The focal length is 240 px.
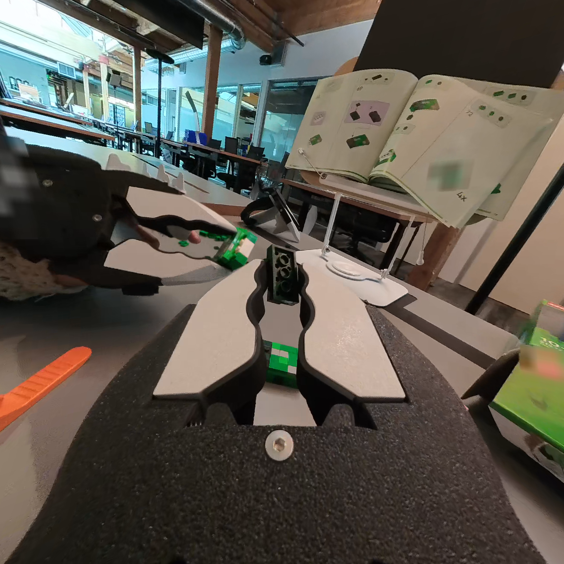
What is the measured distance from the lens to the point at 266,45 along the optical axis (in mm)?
4760

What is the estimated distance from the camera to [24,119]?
72.22 inches

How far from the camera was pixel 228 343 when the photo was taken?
0.077 m

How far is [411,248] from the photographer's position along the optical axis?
3.503 meters

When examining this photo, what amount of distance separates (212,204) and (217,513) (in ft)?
2.251

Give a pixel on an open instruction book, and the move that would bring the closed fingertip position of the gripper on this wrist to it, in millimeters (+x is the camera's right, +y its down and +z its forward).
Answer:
(427,131), offset (208, -206, 196)

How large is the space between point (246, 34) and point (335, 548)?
6.446 m

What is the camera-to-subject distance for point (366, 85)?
40.1 cm

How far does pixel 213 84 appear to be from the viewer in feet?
14.750

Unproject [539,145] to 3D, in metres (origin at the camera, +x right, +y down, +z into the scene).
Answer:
(0.345, -0.182, 0.317)

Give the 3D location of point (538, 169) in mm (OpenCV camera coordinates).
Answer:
(2740, -1197, 2527)

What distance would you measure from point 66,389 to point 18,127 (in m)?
3.068

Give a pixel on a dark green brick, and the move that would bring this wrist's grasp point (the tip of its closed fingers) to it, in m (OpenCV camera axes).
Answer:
(282, 275), offset (0.000, 0.006, -0.019)

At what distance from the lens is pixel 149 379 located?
6.6 cm

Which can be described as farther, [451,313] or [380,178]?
[451,313]

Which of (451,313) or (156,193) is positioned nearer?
(156,193)

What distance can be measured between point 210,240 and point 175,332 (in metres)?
0.416

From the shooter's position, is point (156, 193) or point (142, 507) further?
point (156, 193)

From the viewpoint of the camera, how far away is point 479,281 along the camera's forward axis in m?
3.063
